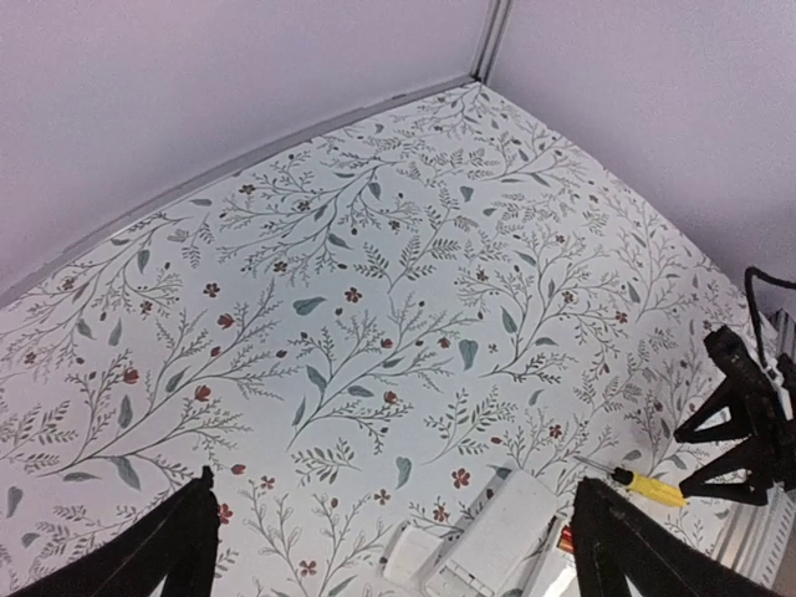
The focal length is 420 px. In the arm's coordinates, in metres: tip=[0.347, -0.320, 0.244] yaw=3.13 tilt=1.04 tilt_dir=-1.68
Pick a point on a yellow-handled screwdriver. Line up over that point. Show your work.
Yellow-handled screwdriver: pixel (656, 490)
Where the gripper would land: (346, 530)
Gap right in the image ≈ 0.292 m
Gap up in the image ≈ 0.013 m
Image right, in the arm's axes = (cos(yaw), sin(yaw)) = (cos(3.13), sin(3.13)) = (-1.000, 0.012)
Image up, in the arm's axes = (-sin(yaw), cos(yaw)) = (-0.012, -1.000)
Move = gap right × image right + gap up × image up = 0.292 × (-1.000, 0.012) + 0.013 × (-0.012, -1.000) = (-0.292, -0.009) m
Target = tip + move = (0.347, -0.320) + (-0.292, -0.009) = (0.055, -0.329) m
Length of the move = √((-0.292)² + (-0.009)²) = 0.292 m
Lined up already (within 0.02 m)? 0.292 ≥ 0.02, so no
